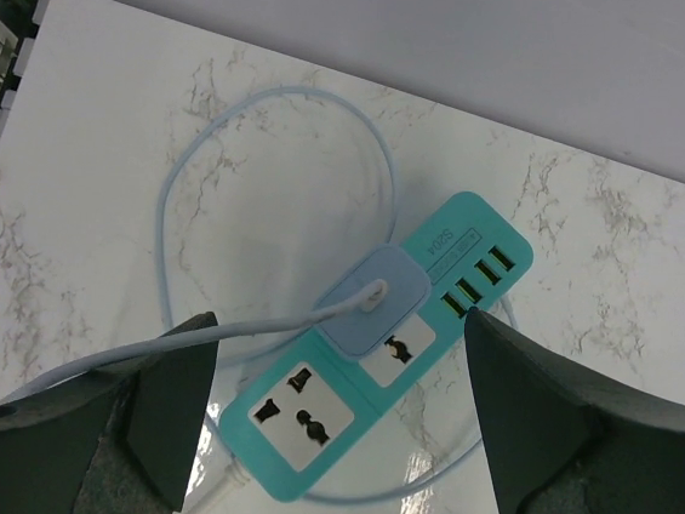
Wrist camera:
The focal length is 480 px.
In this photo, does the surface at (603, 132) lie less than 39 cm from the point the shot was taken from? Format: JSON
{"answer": true}
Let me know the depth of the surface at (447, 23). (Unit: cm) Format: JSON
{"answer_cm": 19.8}
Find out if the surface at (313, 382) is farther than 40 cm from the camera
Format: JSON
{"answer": false}
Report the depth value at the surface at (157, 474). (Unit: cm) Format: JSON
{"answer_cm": 10.0}
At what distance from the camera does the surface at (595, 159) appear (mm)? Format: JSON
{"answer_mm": 269}
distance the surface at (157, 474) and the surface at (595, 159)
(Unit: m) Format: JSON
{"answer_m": 0.270}
